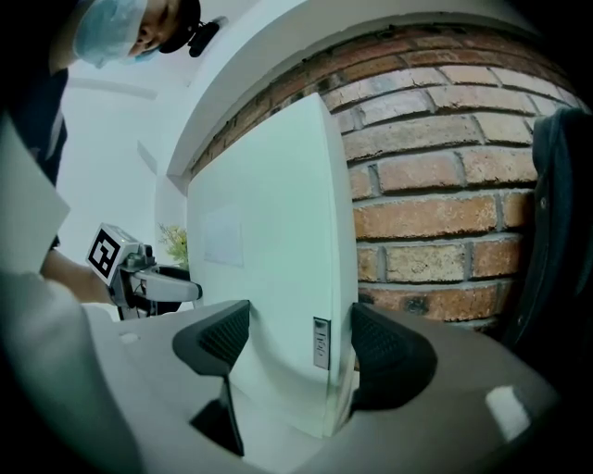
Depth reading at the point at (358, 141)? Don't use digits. one hundred eighty millimetres
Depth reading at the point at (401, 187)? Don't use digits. one hundred fifty-two millimetres
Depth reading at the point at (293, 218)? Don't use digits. seventy-seven millimetres
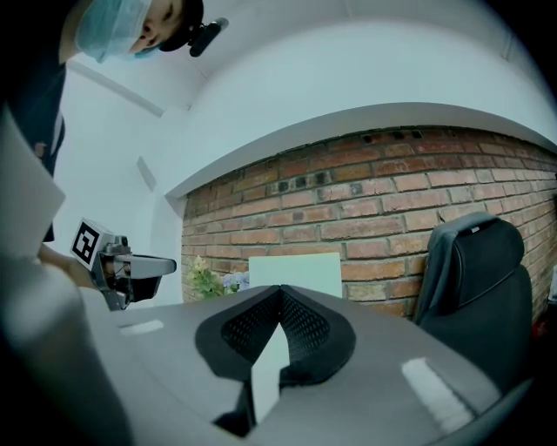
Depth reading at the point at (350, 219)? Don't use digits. three hundred forty-five millimetres
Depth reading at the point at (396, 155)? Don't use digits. three hundred one millimetres
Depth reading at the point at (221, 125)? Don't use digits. four hundred sixty-five millimetres
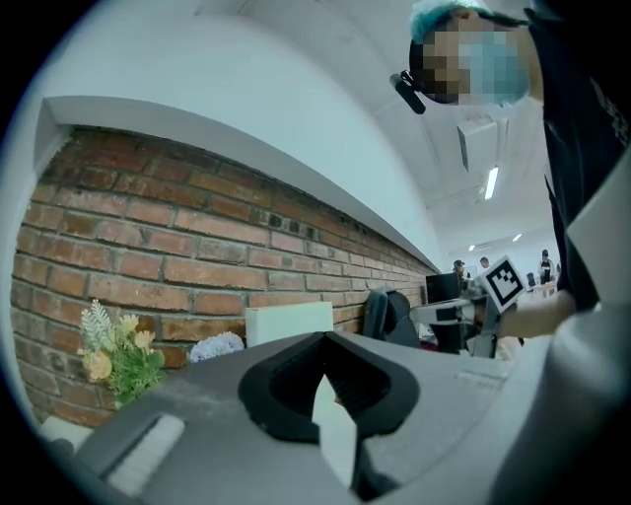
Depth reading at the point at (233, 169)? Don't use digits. three hundred forty-seven millimetres
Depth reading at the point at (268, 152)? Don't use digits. two hundred ninety-three millimetres
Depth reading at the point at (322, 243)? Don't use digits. five hundred thirty-six millimetres
